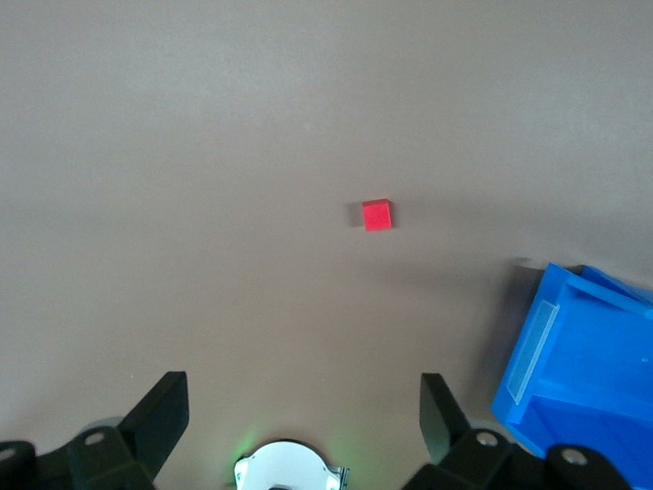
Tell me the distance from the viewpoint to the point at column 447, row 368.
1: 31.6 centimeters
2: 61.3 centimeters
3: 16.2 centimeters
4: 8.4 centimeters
2: 61.3 centimeters
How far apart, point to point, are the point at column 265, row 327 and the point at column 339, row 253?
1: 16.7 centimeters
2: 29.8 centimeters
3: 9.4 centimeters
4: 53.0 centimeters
1: 16.7 centimeters
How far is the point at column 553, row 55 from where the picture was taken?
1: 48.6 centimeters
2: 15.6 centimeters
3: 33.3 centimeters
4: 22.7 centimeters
1: 48.6 centimeters
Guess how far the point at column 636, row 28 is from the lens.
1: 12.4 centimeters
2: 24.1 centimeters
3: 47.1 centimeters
3: 47.1 centimeters
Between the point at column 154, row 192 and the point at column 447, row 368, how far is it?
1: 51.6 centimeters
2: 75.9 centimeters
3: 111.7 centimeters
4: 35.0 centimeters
1: 51.6 centimeters
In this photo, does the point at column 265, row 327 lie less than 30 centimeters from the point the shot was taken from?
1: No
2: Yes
1: No
